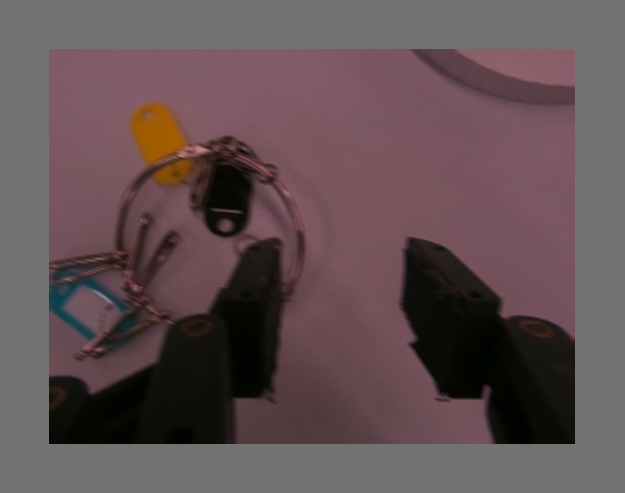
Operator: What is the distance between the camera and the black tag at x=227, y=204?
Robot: ~17.2 cm.
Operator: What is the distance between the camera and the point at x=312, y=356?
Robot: ~16.8 cm.
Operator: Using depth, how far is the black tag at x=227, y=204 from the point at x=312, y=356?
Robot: ~8.2 cm.
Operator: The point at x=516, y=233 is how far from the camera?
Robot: ~16.9 cm.
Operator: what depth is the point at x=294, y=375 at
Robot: ~16.7 cm.
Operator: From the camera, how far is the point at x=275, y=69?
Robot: ~18.4 cm.
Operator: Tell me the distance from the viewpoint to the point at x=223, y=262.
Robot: ~17.4 cm.
